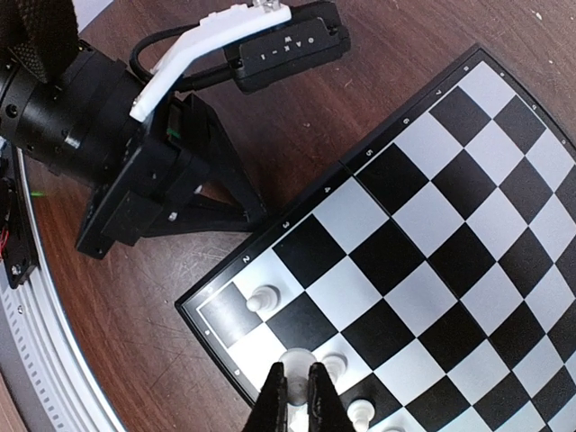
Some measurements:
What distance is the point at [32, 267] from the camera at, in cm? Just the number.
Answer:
24.2
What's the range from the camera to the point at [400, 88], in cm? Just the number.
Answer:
19.2
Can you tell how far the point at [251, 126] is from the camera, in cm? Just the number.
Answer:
21.0
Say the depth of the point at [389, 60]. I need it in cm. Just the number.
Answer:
19.6
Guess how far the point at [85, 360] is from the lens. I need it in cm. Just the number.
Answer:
21.8
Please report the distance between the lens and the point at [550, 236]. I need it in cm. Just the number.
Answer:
14.2
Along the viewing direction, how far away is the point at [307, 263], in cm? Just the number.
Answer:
17.4
